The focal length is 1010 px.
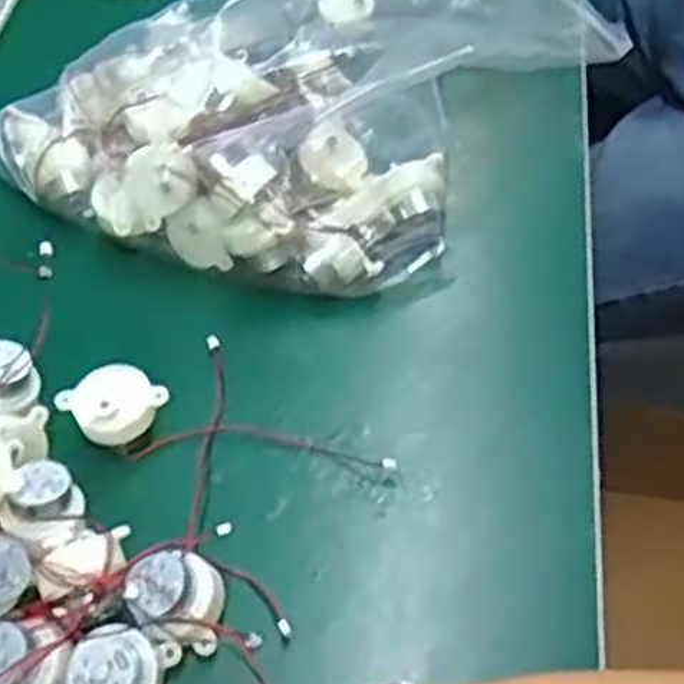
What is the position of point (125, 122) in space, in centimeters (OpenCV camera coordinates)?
(-10.1, -10.2, 47.0)

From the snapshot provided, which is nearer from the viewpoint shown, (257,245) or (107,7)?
(257,245)

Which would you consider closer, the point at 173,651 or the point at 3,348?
the point at 173,651

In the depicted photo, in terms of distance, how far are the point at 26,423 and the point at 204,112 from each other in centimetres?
16.4

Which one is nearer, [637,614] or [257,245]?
[257,245]

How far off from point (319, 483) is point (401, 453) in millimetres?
42

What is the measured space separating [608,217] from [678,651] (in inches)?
19.24

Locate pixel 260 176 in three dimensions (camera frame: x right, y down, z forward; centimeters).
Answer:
(-3.7, -7.6, 45.8)

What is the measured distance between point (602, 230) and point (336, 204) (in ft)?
1.134

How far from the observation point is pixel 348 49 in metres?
0.534

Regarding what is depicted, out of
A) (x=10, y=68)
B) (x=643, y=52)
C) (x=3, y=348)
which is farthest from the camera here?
(x=643, y=52)

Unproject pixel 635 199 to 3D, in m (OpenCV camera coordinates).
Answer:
(0.219, -0.107, 0.748)

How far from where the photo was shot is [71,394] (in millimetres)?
417

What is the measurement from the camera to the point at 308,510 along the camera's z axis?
0.416m

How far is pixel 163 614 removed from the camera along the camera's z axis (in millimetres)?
360

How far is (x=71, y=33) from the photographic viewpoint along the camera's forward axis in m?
0.594

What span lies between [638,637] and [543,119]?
64.9cm

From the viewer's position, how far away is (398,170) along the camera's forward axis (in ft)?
1.566

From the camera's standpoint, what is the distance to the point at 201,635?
36.7cm

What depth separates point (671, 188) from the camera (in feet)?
2.428

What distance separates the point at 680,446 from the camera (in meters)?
0.898

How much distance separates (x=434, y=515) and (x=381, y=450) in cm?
3.5

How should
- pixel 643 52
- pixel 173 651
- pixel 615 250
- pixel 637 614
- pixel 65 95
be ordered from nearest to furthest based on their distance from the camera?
pixel 173 651
pixel 65 95
pixel 615 250
pixel 643 52
pixel 637 614
